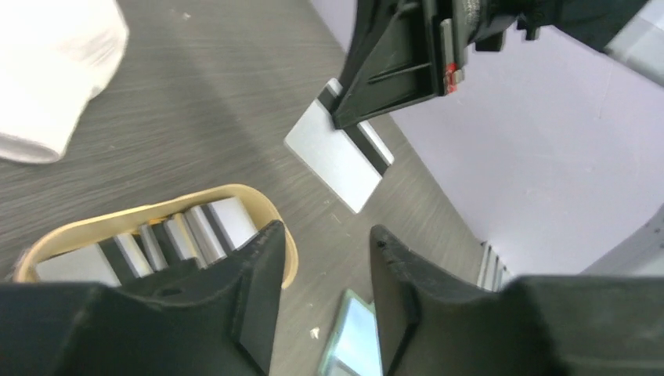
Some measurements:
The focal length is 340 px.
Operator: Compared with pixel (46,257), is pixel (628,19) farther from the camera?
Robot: Yes.
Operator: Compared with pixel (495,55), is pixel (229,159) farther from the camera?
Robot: No.
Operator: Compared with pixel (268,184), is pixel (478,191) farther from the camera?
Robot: Yes.
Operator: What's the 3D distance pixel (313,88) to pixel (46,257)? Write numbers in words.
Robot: Forty-five centimetres.
